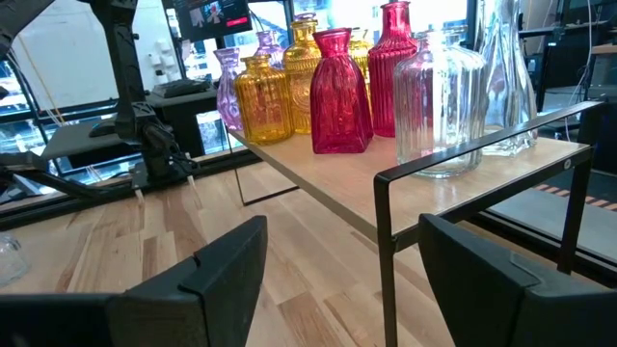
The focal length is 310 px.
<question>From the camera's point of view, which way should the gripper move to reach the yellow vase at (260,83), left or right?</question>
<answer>Left.</answer>
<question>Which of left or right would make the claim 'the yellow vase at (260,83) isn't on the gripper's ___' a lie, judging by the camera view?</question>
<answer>Left.</answer>
